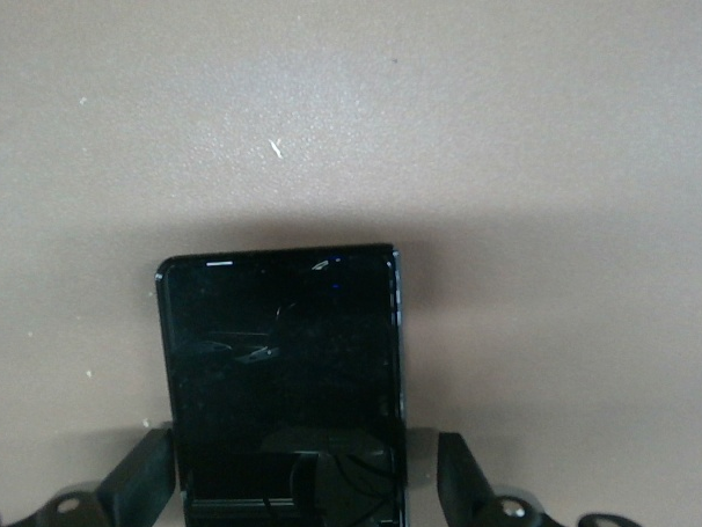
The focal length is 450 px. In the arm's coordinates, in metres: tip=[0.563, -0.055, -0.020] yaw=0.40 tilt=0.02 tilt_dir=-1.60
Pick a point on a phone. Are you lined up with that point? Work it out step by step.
Phone: pixel (280, 399)
Going straight down, the gripper lands at: (310, 442)
Gap right in the image ~ -0.007 m
Gap up in the image ~ 0.028 m
Image right, in the arm's axes = (cos(yaw), sin(yaw)) = (cos(0.40), sin(0.40)) = (0.921, 0.389)
Image up, in the arm's axes = (-sin(yaw), cos(yaw)) = (-0.389, 0.921)
Move = gap right * image right + gap up * image up = -0.007 * (0.921, 0.389) + 0.028 * (-0.389, 0.921) = (-0.017, 0.023) m
Target = tip + move = (0.563, -0.055) + (-0.017, 0.023) = (0.546, -0.032) m
Length of the move = sqrt((-0.017)**2 + 0.023**2) = 0.029 m
Lined up (within 0.02 m)? 0.029 >= 0.02, so no
